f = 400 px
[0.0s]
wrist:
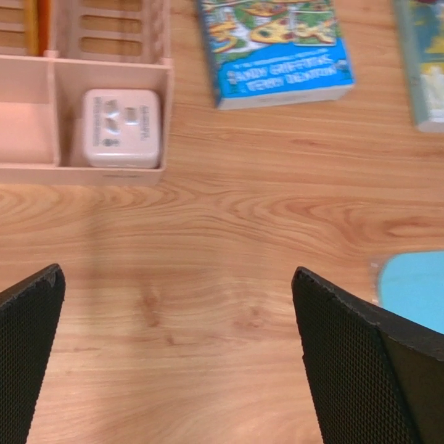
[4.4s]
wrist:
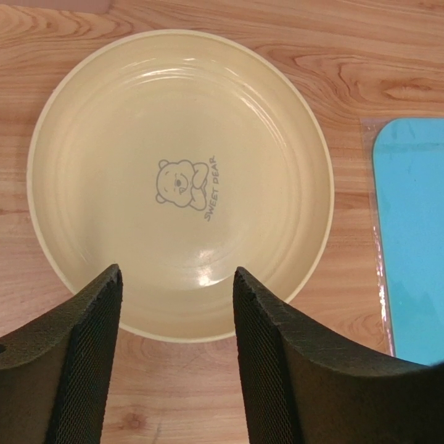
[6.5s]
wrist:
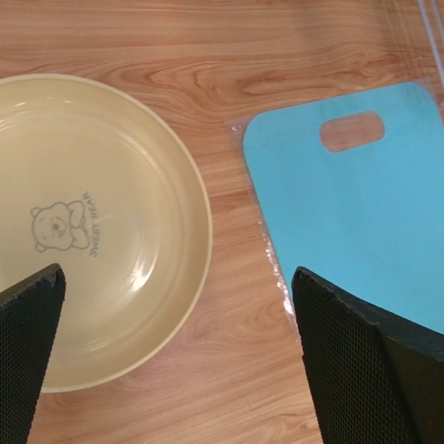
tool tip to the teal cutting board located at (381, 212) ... 30.2 cm
